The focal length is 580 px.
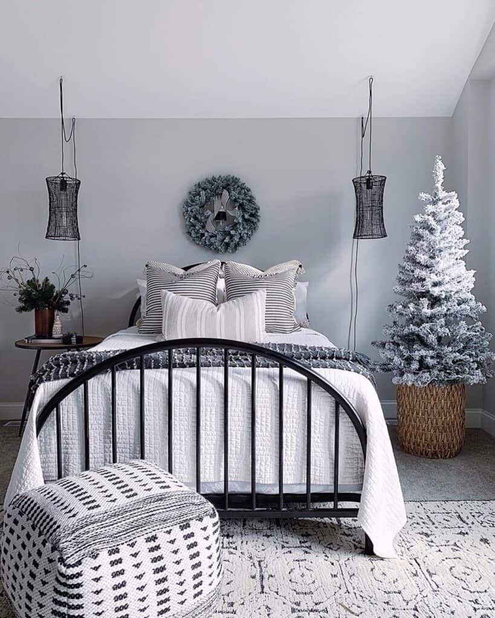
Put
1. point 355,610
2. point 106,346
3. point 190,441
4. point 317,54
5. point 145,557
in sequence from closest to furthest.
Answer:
point 145,557
point 355,610
point 190,441
point 106,346
point 317,54

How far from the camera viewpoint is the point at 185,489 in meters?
1.81

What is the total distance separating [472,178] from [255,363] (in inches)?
99.3

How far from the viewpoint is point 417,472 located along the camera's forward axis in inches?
124

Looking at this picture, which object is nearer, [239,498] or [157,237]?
[239,498]

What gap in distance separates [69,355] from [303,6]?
2441mm

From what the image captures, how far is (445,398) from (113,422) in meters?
2.05

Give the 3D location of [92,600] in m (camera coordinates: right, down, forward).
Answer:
(-0.39, 0.73, 1.45)

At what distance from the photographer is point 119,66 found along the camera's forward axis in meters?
3.77

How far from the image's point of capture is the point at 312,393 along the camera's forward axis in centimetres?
220

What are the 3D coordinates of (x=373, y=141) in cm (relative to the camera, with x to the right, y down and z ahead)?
(92, -122, 421)

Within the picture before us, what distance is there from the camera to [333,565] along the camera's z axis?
2.08m

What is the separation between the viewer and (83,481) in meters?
1.76

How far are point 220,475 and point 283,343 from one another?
2.64ft

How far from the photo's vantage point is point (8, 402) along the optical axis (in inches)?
169

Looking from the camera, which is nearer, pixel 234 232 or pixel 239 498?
pixel 239 498

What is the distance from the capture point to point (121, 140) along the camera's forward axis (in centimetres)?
420

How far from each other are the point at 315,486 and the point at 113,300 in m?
2.51

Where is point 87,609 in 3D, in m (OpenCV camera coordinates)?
(-0.40, 0.75, 1.45)

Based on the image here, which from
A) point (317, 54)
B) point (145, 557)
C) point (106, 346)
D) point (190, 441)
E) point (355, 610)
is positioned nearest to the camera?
point (145, 557)

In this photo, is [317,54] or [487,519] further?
[317,54]

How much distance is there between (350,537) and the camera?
7.61ft

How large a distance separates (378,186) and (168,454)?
2487mm
